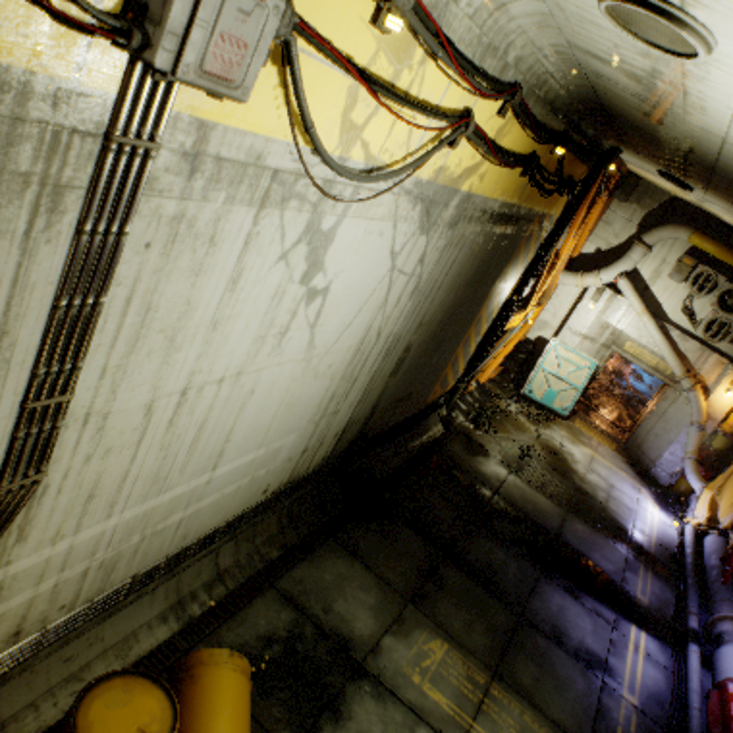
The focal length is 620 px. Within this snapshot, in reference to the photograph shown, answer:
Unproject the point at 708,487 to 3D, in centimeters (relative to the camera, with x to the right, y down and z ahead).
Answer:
(905, 315, 1571)

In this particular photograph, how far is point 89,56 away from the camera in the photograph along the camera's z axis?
2.72m

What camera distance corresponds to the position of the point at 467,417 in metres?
15.3

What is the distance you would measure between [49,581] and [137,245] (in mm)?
2995

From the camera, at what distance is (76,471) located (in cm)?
445

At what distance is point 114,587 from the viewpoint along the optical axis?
602cm

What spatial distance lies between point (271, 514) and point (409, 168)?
5.22m

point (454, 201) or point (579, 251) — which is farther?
point (579, 251)

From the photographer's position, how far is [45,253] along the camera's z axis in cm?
315

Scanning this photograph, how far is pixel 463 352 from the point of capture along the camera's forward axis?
504 inches

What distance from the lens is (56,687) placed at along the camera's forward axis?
5.91m

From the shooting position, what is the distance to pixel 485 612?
9.53 metres

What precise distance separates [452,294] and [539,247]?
165 inches

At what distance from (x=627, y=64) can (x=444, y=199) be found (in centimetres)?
228

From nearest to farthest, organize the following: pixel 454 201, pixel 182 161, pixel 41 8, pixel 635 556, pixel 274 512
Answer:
pixel 41 8
pixel 182 161
pixel 454 201
pixel 274 512
pixel 635 556

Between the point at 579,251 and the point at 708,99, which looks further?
the point at 579,251

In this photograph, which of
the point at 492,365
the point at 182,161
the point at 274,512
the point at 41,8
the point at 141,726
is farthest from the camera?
the point at 492,365

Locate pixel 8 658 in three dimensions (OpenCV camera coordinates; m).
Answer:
(-2.83, 2.32, 5.18)

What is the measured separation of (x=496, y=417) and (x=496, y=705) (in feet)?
29.6

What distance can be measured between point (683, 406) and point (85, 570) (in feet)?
55.3

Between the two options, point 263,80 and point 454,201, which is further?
point 454,201

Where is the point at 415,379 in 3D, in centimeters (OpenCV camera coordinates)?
(90, 21, 1079)

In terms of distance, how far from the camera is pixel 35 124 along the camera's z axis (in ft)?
8.90
